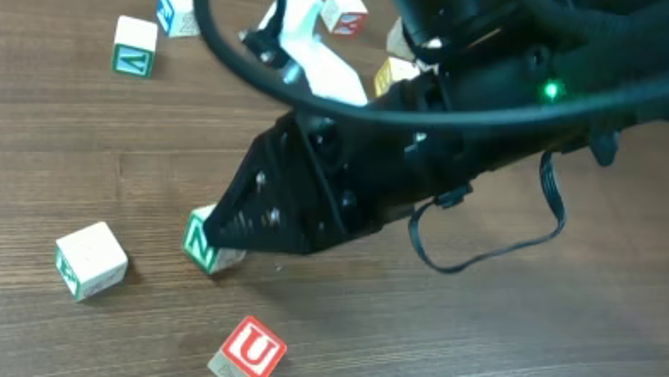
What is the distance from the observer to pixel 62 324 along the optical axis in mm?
292

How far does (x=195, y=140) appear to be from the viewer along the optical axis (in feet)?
1.330

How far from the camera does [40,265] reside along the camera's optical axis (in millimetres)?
304

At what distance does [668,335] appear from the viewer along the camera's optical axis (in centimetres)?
51.2

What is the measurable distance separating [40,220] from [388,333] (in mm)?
240

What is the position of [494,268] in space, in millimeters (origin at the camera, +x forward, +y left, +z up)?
(465, -127, -65)

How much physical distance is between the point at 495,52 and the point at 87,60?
12.26 inches

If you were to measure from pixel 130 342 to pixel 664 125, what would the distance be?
2.261 feet

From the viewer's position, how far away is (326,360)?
35.4cm

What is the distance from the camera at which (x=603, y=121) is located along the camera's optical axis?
0.654 feet

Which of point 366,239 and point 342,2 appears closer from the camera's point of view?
point 366,239

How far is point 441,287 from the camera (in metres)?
0.430

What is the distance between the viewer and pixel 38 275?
30.1 cm

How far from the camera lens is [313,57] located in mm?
298

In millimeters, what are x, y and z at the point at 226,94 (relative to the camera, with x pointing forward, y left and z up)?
(445, 89, 76)

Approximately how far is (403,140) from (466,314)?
223mm

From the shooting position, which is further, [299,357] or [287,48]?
[299,357]

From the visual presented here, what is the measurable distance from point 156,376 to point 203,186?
13.9 cm

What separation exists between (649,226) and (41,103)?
0.574 metres

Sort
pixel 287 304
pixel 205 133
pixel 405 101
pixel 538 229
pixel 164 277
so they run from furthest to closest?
pixel 538 229
pixel 205 133
pixel 287 304
pixel 164 277
pixel 405 101

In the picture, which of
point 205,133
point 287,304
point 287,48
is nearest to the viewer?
point 287,48

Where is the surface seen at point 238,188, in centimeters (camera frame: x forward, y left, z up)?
(28.7, 5.1, 0.0)

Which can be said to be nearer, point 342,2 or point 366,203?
point 366,203
